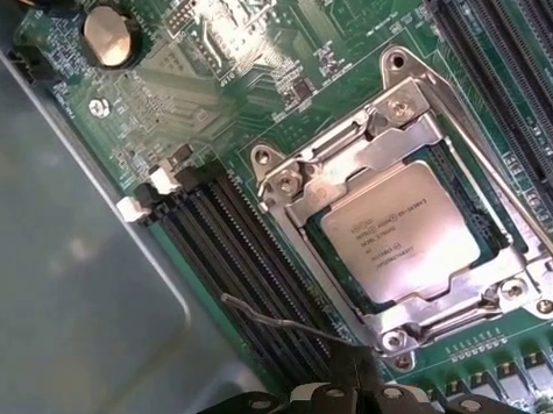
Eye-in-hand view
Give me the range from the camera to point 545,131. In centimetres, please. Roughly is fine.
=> 13 centimetres
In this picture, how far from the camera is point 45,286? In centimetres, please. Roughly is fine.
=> 15 centimetres
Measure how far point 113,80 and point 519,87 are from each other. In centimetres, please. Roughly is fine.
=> 14 centimetres
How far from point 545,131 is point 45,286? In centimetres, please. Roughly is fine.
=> 16 centimetres
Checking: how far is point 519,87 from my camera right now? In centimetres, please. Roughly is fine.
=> 13 centimetres
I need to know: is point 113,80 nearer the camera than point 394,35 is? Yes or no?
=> no
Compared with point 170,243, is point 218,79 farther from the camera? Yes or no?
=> no
